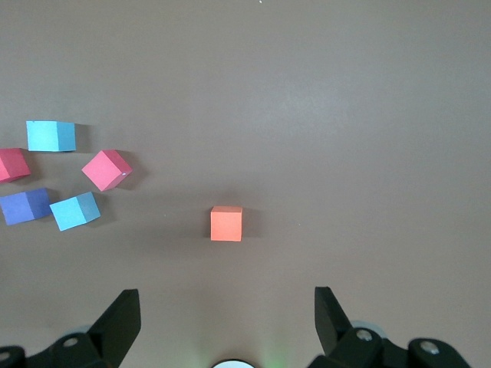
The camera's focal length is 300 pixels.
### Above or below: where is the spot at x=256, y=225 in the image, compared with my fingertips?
above

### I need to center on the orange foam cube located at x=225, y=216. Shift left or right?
left

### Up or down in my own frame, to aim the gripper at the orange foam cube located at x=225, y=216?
down

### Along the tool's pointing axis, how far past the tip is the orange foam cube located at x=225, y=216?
about 43 cm

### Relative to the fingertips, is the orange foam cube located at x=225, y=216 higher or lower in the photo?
higher

